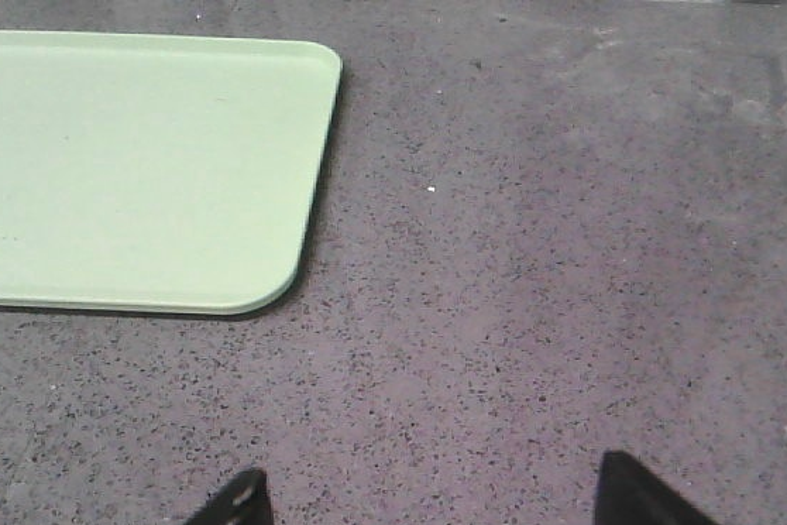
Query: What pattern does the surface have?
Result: Small dark speckles
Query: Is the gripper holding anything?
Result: No, the gripper isn't holding anything.
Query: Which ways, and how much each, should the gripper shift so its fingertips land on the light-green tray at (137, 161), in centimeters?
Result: Go 19.0 cm to the left, 1.1 cm up and 35.2 cm forward.
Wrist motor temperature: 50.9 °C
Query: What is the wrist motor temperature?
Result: The wrist motor temperature is 50.9 °C.
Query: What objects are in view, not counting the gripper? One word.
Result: Tray
